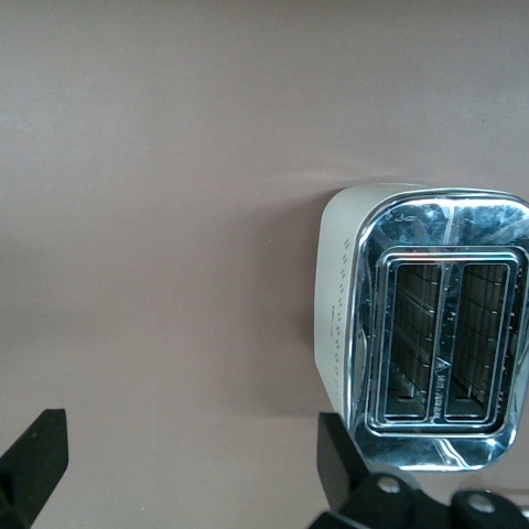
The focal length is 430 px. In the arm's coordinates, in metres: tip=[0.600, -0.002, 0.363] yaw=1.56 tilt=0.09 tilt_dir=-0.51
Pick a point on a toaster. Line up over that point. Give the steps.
Toaster: pixel (428, 287)
Going straight down, the gripper lands at: (225, 258)
Offset right in the picture ~ 0.175 m
Offset up in the picture ~ 0.002 m
Picture right, in the arm's axes = (cos(yaw), sin(yaw)) = (cos(1.56), sin(1.56)) = (0.011, 1.000)
Picture up, in the arm's axes = (-sin(yaw), cos(yaw)) = (-1.000, 0.011)
Move = offset right * picture right + offset up * picture up = 0.175 * (0.011, 1.000) + 0.002 * (-1.000, 0.011) = (0.000, 0.175) m
New position = tip + move = (0.600, -0.002) + (0.000, 0.175) = (0.600, 0.173) m
Distance to move = sqrt(0.000**2 + 0.175**2) = 0.175 m
Lined up to begin with (within 0.02 m)? 0.175 >= 0.02, so no
